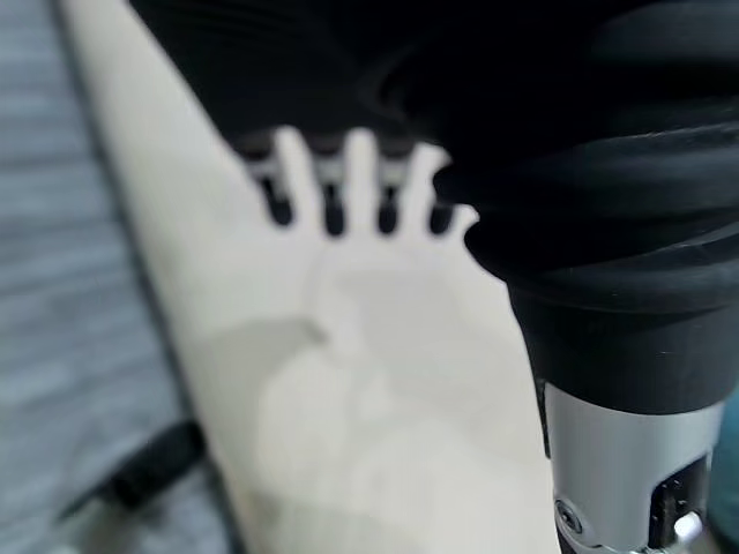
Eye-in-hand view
distance camera to the spot at <545, 174>	6.2cm.
distance camera to the spot at <648, 278>	6.3cm.
distance camera to the spot at <248, 141>	10.4cm.
distance camera to the spot at <568, 286>	6.9cm.
distance camera to the spot at <579, 341>	8.0cm.
distance camera to the spot at <372, 90>	7.3cm.
the spot at <304, 117> depth	9.0cm.
